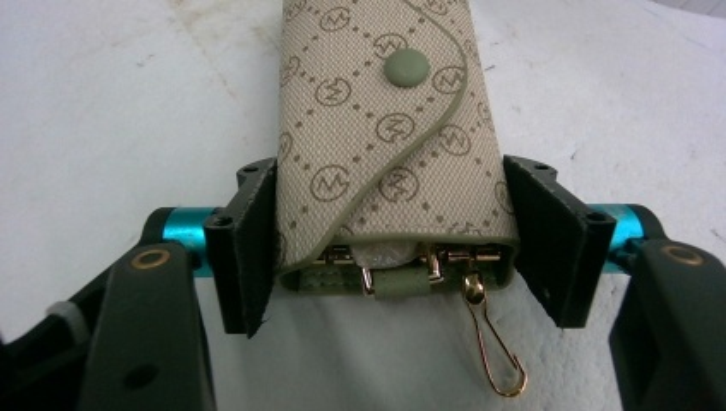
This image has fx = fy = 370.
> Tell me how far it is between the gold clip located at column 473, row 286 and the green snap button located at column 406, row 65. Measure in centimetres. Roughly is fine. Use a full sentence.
Measured point to point, the gold clip located at column 473, row 286 and the green snap button located at column 406, row 65 are 5 centimetres apart.
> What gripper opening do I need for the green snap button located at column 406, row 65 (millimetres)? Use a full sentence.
The green snap button located at column 406, row 65 has a width of 11 millimetres.
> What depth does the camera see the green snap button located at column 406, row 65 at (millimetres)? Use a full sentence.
Seen from the camera, the green snap button located at column 406, row 65 lies at a depth of 88 millimetres.
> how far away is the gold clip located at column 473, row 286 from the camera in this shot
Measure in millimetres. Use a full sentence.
In this image, the depth of the gold clip located at column 473, row 286 is roughly 83 millimetres.
